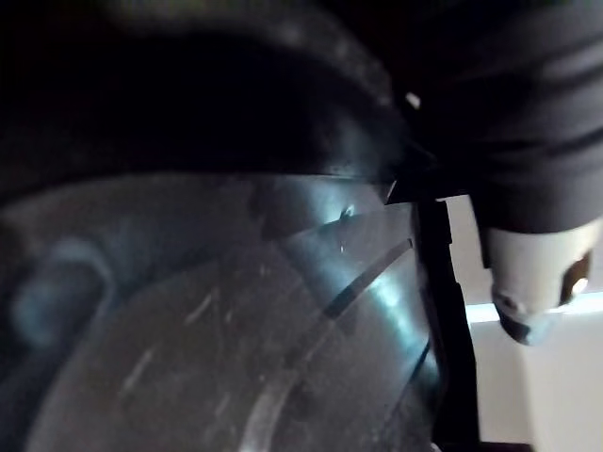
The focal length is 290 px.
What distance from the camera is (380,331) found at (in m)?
0.094

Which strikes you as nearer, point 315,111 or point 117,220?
point 117,220

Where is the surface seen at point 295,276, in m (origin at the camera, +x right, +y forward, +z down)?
(-0.003, 0.070, 0.008)

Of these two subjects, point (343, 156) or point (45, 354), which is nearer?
point (45, 354)

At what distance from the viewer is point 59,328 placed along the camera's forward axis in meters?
0.037

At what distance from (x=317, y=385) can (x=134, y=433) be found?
0.040 m

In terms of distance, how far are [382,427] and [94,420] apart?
0.079 meters

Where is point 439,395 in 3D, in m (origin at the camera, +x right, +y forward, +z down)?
(0.049, 0.113, 0.058)

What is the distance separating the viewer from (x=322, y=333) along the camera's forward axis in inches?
2.93

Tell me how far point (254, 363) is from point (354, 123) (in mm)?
61

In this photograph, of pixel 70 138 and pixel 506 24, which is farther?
pixel 506 24

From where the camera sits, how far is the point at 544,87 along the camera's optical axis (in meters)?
0.076

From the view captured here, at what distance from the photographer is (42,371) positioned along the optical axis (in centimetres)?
3.4

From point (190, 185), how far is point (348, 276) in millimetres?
52

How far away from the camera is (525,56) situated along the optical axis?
0.235ft

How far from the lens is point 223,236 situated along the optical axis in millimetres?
53

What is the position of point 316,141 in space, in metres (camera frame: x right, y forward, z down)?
(0.002, 0.071, -0.024)

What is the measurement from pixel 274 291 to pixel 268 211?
0.057 feet

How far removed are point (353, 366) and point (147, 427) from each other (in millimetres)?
55

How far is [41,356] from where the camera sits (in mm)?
35

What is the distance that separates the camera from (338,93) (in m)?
0.066
